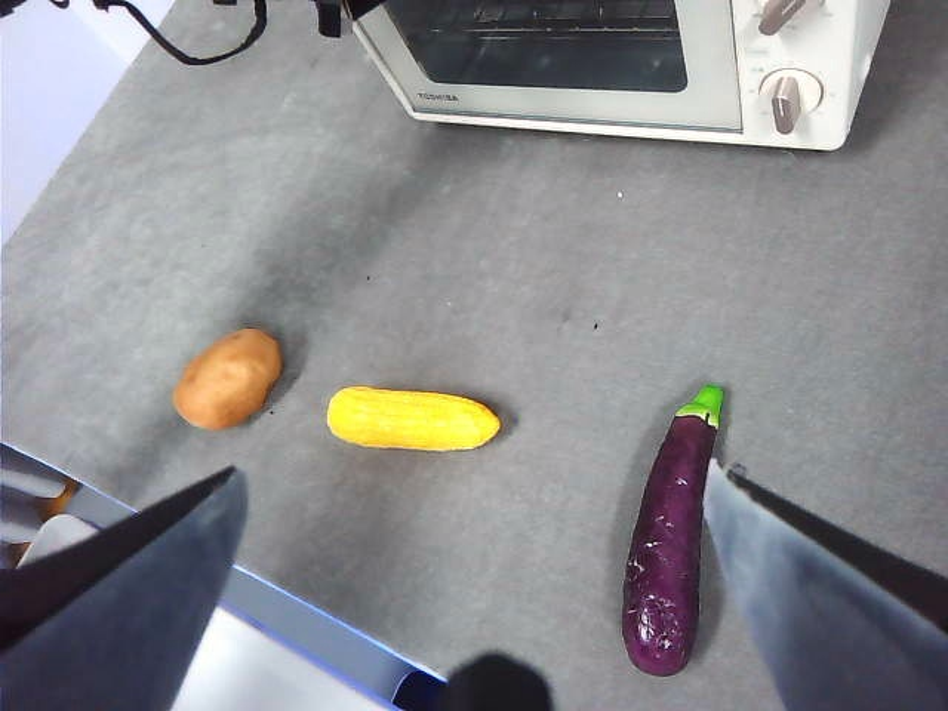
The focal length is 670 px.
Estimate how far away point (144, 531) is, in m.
0.10
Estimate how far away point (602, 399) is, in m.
0.46
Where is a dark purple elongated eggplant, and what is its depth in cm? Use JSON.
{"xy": [676, 525], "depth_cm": 36.8}
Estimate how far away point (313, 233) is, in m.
0.63
